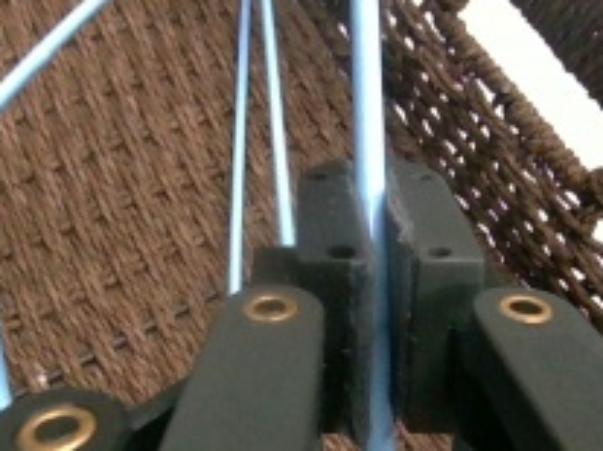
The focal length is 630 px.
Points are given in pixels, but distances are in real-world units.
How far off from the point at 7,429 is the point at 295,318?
0.109ft

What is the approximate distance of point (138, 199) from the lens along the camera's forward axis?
0.783 feet

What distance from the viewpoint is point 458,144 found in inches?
9.89

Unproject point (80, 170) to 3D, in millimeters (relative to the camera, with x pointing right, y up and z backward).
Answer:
(-82, 20, -239)

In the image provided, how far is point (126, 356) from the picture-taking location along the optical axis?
21.0 cm

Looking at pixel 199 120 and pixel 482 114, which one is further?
pixel 199 120

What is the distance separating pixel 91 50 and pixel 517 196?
180mm

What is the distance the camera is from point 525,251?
0.240m

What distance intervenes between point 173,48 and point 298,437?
0.246 m

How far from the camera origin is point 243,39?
0.284 metres

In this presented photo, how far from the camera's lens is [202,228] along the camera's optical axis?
0.783 ft

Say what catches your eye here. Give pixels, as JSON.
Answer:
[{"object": "blue hanger", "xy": [368, 97]}]

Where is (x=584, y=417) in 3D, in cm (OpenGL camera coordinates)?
(2.8, -1.9, -6.0)

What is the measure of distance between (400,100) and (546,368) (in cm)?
21.9

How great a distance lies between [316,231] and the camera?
95 mm

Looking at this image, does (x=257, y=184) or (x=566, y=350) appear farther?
(x=257, y=184)

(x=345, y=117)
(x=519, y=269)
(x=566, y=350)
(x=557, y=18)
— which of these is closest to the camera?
(x=566, y=350)

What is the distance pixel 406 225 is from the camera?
94 mm
